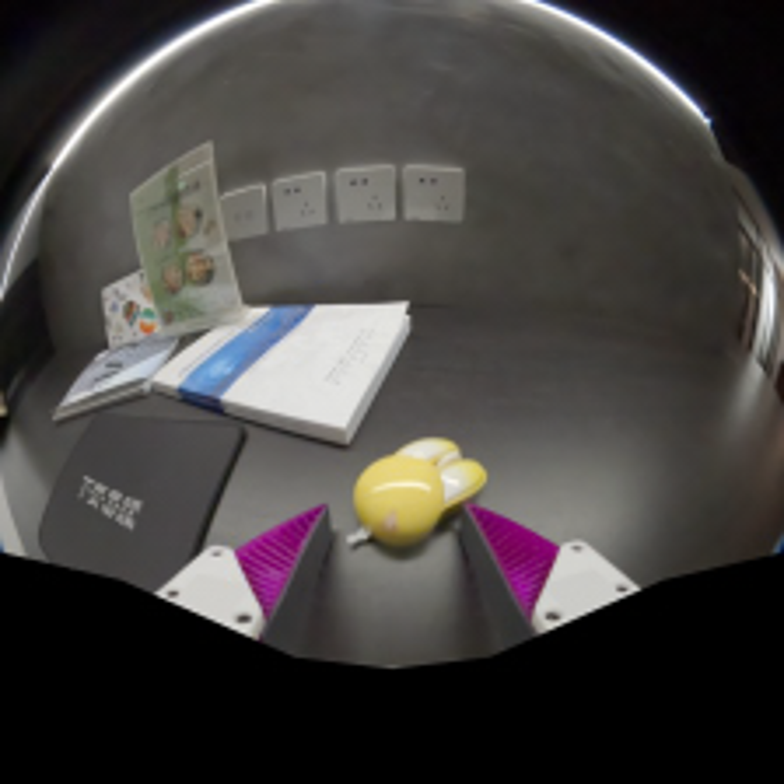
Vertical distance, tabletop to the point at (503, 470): 0.0 inches
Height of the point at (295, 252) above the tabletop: 4.1 inches
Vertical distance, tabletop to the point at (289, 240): 5.0 inches
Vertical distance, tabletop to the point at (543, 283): 2.3 inches
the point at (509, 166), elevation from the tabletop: 9.7 inches
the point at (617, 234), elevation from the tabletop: 6.9 inches
